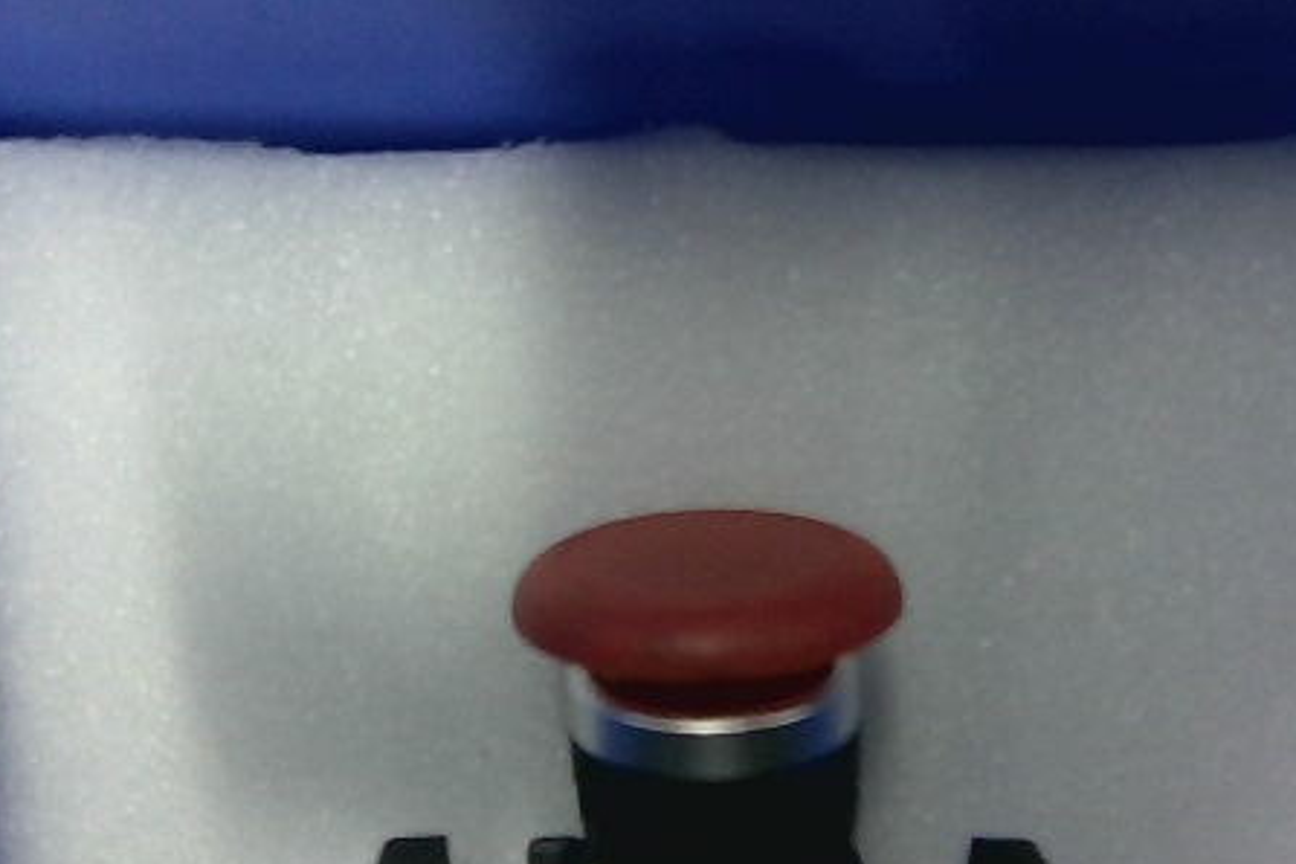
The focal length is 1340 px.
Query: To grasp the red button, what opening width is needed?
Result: 0.036 m
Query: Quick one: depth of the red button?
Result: 0.121 m
